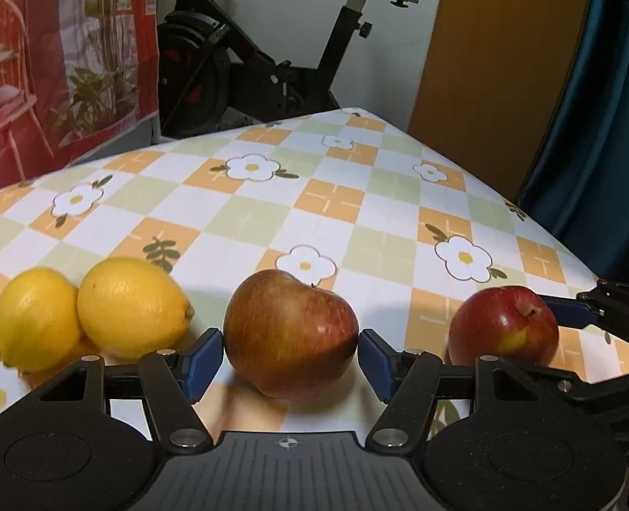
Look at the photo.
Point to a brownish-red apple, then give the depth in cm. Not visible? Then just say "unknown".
(290, 335), 13 centimetres

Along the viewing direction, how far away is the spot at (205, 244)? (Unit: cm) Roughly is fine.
25 centimetres

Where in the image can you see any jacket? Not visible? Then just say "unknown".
unknown

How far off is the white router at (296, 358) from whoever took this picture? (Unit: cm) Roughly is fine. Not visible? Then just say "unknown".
unknown

